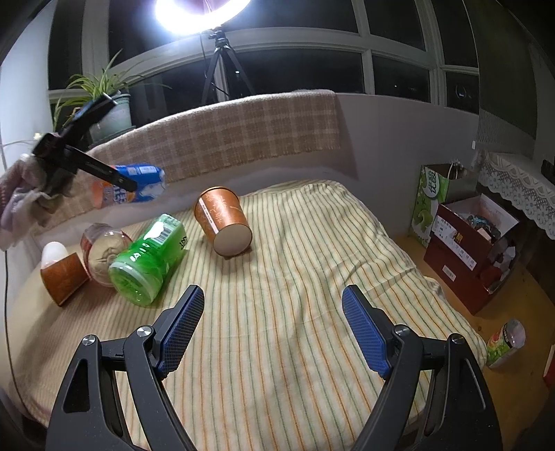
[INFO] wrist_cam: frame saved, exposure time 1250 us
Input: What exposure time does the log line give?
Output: The exposure time is 1250 us.
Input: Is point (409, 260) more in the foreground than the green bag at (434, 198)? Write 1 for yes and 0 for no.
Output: 1
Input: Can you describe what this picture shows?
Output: A room with dark windows has a large surface covered in striped cloth, with several cup-like and can-like objects lying on it and black gripper fingers in the foreground.
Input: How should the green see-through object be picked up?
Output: Grip it gently around its sides so it doesn't get crushed or roll away.
